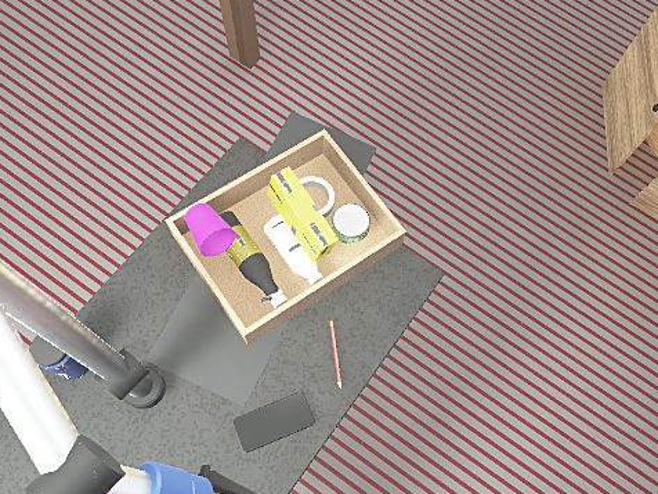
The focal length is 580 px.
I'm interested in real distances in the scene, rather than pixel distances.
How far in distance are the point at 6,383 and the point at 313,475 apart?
1.505 m

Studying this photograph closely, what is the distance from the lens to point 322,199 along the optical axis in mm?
1340

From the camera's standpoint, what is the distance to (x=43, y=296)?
77.6 cm

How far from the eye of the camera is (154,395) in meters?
1.121

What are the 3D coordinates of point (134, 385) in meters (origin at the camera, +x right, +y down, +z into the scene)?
(-0.341, 0.242, 1.016)

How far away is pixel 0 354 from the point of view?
57.8cm

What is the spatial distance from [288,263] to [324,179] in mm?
237

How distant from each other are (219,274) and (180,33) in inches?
68.12

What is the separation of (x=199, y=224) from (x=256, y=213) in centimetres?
17.5

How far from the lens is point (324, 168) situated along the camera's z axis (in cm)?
137.4

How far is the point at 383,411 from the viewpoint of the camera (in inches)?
78.85

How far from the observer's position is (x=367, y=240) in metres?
1.303

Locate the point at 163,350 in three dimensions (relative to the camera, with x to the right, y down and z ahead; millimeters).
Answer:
(-338, 212, 1192)

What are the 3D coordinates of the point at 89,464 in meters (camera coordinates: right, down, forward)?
(-0.233, 0.210, 0.555)

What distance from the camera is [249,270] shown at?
3.962 ft

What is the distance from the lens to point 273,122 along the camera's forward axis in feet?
8.125
